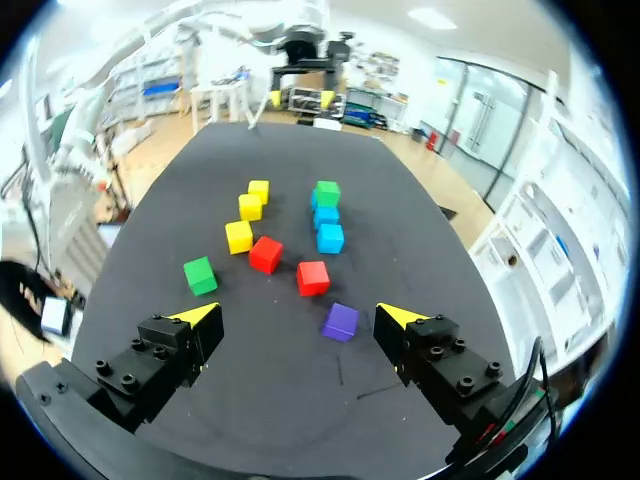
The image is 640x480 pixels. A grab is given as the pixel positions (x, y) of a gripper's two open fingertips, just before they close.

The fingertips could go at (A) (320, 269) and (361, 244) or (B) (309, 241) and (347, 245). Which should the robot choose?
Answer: B

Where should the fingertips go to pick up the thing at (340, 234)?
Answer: [[310, 241], [345, 244]]

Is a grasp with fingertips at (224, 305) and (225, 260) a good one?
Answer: No

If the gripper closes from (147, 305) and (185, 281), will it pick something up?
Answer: No

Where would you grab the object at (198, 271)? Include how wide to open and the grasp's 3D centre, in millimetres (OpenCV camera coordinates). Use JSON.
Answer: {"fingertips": [[183, 288], [222, 274]], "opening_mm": 52, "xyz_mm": [-125, 58, 228]}

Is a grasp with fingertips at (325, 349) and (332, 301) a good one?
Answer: Yes

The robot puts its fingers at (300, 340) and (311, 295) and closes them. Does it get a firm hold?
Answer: No

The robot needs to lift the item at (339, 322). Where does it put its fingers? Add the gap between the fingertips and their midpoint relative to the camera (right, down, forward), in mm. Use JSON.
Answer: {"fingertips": [[315, 318], [358, 333]], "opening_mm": 52, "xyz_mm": [34, 104, 218]}

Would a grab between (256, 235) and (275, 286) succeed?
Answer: No

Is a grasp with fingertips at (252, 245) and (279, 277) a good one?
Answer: No

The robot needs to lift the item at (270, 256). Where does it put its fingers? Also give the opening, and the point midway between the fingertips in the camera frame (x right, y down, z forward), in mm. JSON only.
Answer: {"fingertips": [[237, 273], [293, 249]], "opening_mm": 84, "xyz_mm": [-51, 36, 267]}

